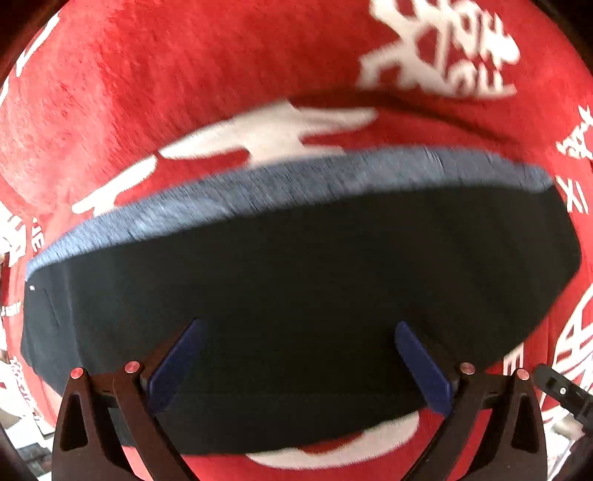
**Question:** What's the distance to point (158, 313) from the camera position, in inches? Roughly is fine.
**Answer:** 5 in

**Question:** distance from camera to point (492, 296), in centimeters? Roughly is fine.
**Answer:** 12 cm

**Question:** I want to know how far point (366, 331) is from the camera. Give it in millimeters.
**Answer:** 125 mm

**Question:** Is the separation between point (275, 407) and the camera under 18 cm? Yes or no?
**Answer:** yes

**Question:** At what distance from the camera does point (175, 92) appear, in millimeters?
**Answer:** 81 mm

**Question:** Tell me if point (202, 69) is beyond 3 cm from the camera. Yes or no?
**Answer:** yes

